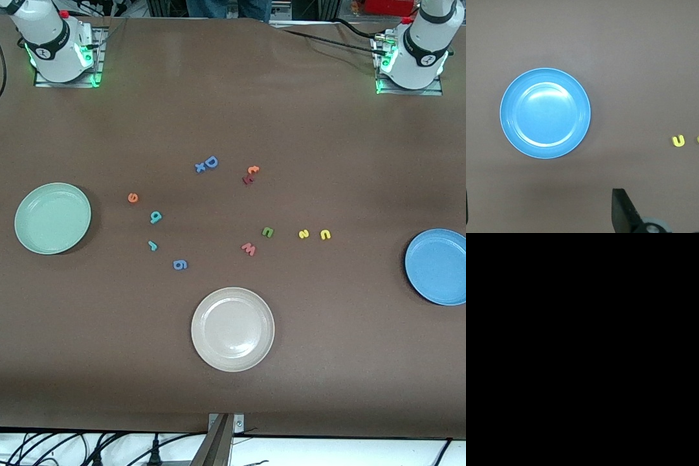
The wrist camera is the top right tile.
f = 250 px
the blue plate at (545, 112) distance from fingertips: 387 millimetres
